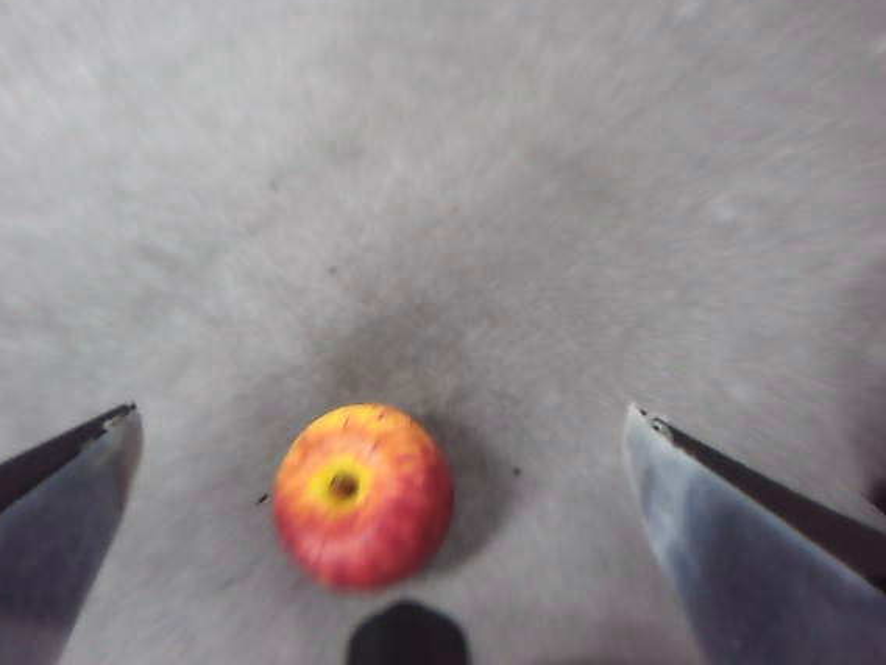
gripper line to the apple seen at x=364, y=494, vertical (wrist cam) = 3.8 inches down
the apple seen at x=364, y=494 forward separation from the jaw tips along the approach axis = 4.1 inches
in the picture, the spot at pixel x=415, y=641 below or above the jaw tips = below
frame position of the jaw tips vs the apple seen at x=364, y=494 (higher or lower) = higher
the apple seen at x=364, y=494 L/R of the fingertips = left
